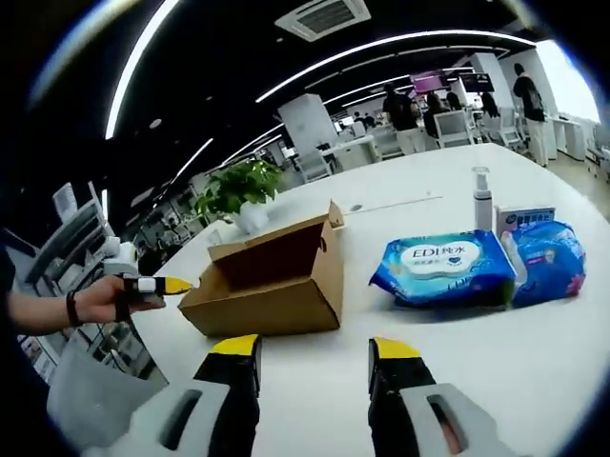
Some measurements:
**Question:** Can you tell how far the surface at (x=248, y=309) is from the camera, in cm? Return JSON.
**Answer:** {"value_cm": 25.7}

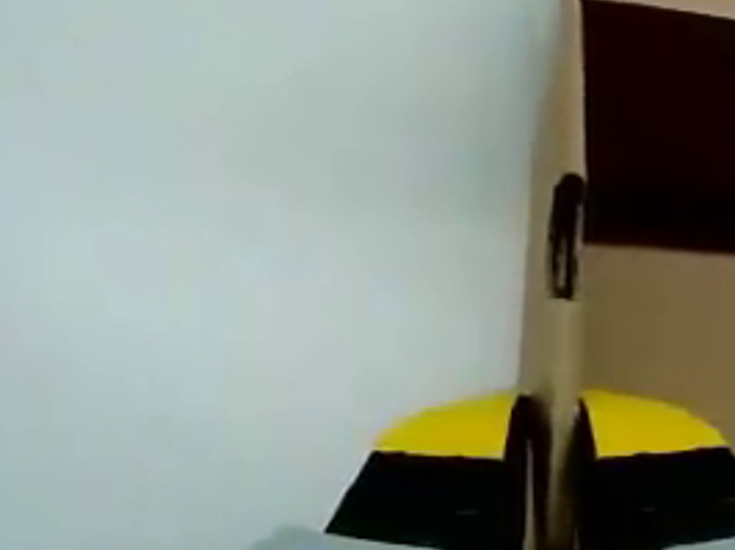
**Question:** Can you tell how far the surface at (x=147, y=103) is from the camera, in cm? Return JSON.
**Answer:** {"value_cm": 25.7}

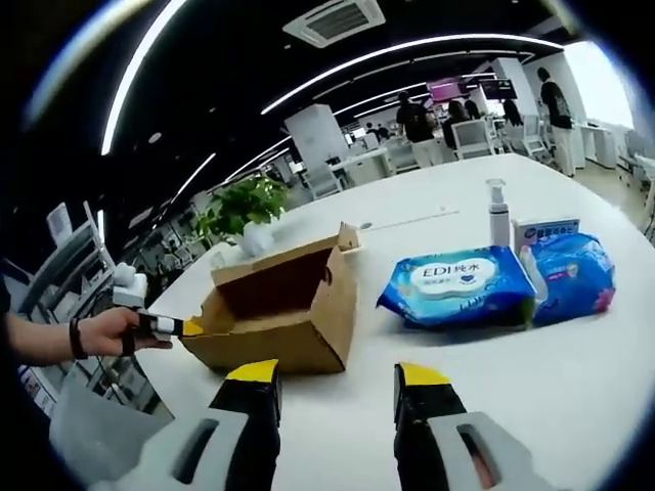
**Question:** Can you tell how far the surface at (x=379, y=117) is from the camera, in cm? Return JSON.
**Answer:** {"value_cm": 480.3}

